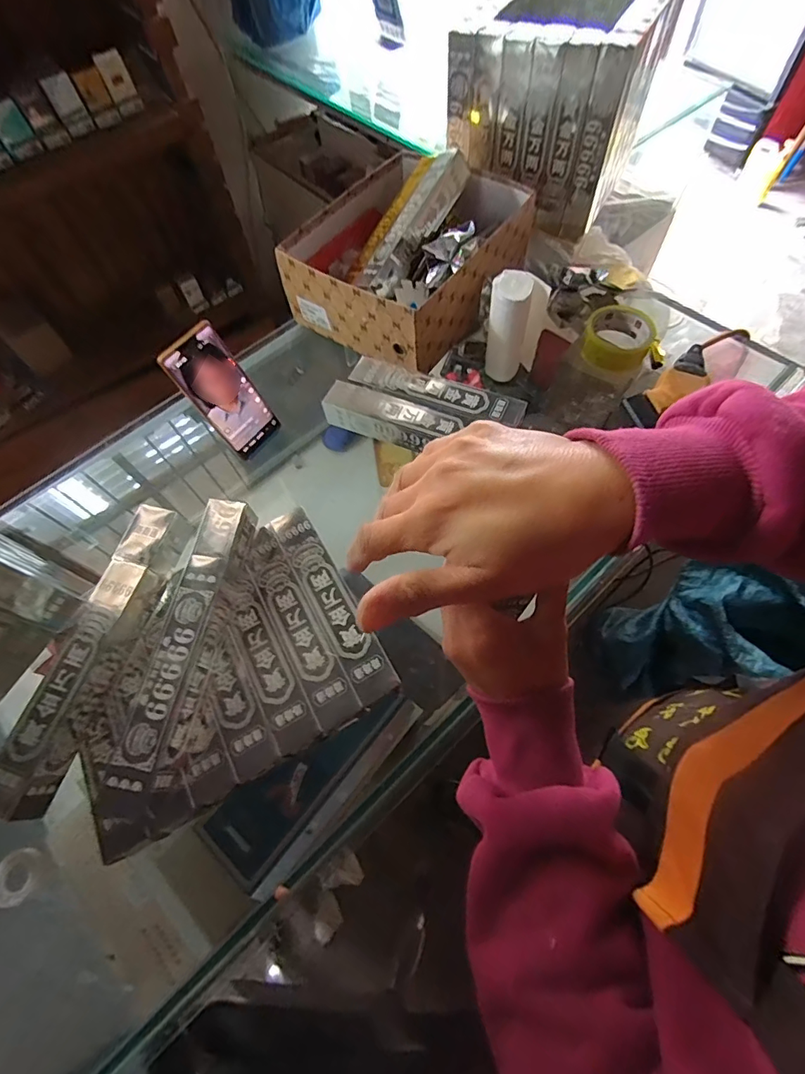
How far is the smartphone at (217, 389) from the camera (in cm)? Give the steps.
Edges: (178, 339), (263, 442)
Physical size parallel to the image plane ≈ 16.4 cm
Size in pixels = √((263 − 178)² + (442 − 339)²) = 134 px
Focal length ≈ 460 px
Distance = focal length × physical size ÷ size in pixels = 460 × 16.4 ÷ 134 = 56.3 cm
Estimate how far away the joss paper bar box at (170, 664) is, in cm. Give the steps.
Edges: (242, 503), (131, 793)
Physical size parallel to the image plane ≈ 30.1 cm
Size in pixels = √((242 − 131)² + (793 − 503)²) = 311 px
Distance = focal length × physical size ÷ size in pixels = 460 × 30.1 ÷ 311 = 44.5 cm
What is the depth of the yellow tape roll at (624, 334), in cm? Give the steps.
Edges: (580, 338), (657, 338)
Physical size parallel to the image plane ≈ 10.8 cm
Size in pixels = 657 − 580 = 77 px
Distance = focal length × physical size ÷ size in pixels = 460 × 10.8 ÷ 77 = 64.5 cm
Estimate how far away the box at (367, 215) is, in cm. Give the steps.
Edges: (274, 250), (478, 312)
Physical size parallel to the image plane ≈ 31.1 cm
Size in pixels = √((478 − 274)² + (312 − 250)²) = 213 px
Distance = focal length × physical size ÷ size in pixels = 460 × 31.1 ÷ 213 = 67.2 cm
